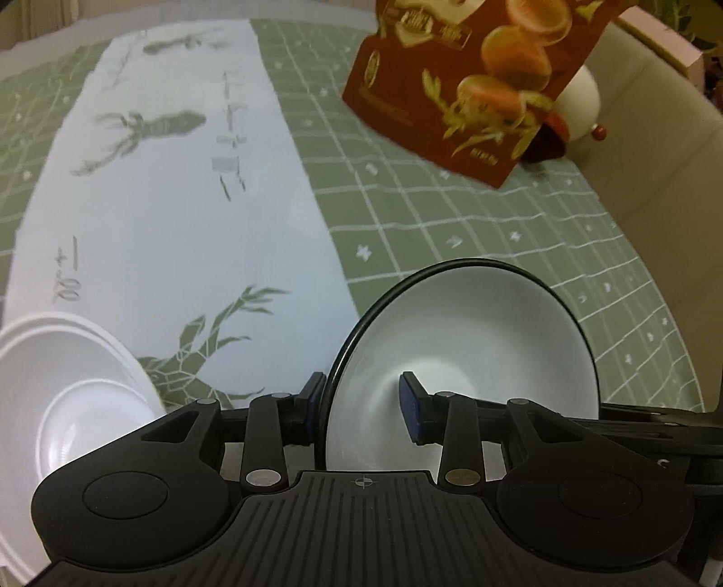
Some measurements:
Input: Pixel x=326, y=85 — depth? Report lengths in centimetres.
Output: 41.8
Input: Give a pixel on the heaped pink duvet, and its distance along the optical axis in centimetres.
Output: Not in the image
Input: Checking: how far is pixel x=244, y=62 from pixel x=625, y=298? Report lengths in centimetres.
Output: 66.0
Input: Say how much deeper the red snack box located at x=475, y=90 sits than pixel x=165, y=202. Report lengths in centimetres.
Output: 6.5
